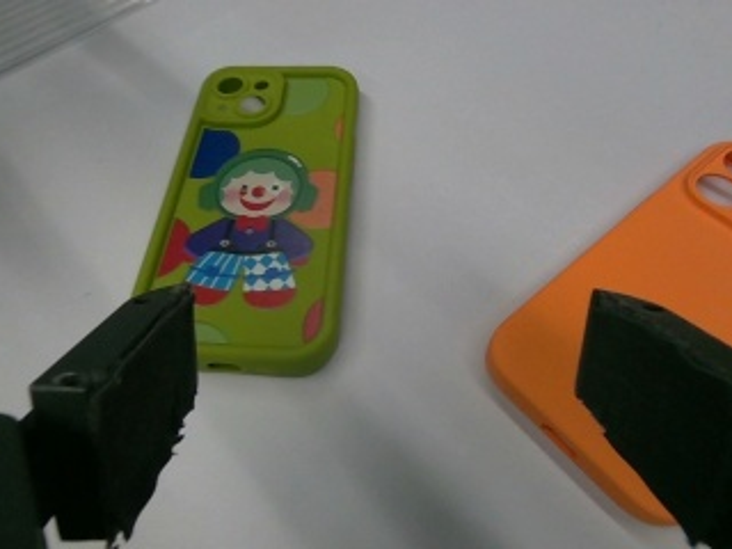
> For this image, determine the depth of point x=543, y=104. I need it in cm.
23.9 cm
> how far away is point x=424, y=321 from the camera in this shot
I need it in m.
0.181 m
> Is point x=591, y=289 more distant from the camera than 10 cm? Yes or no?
yes
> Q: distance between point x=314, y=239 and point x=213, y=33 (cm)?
16.7 cm
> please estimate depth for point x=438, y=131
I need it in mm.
232 mm
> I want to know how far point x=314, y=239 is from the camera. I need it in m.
0.188 m
